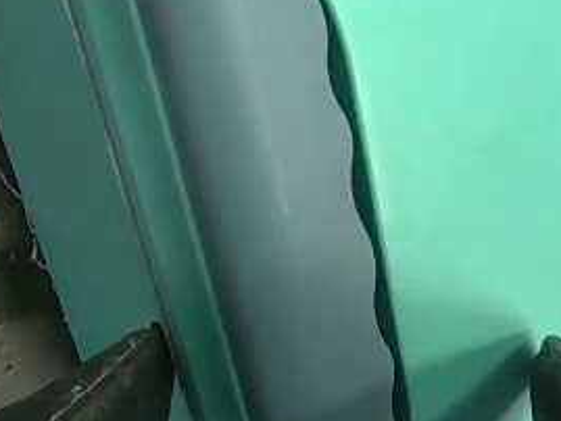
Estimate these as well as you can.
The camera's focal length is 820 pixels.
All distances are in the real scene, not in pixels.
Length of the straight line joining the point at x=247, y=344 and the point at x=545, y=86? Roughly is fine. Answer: 6 cm
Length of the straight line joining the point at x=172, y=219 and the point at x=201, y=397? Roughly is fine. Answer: 3 cm
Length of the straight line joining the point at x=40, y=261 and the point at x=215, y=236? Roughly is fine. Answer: 16 cm
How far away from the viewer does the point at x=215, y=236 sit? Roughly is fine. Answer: 11 cm
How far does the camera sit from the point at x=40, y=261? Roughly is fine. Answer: 26 cm
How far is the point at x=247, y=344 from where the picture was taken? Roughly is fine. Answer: 12 cm
